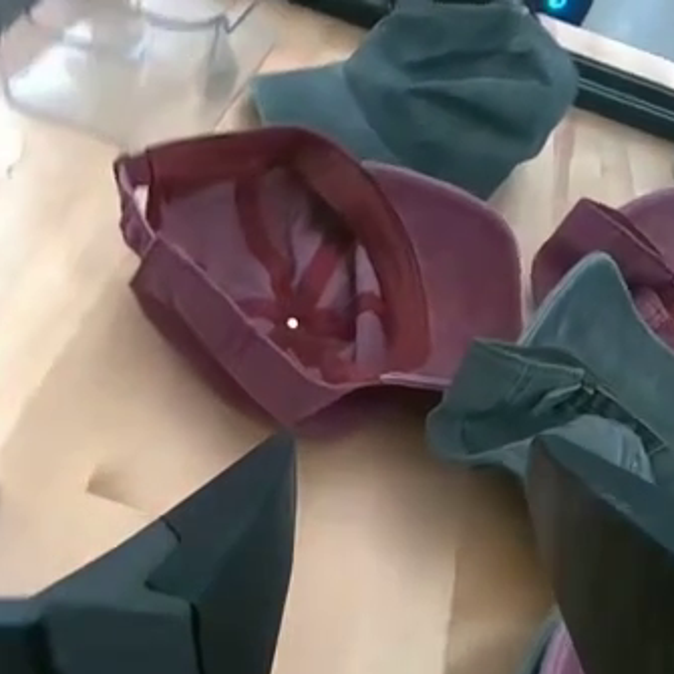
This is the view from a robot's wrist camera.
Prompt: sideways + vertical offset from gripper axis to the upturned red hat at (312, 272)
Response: 2.7cm left; 3.7cm down.

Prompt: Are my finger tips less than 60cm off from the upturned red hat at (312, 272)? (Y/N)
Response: Y.

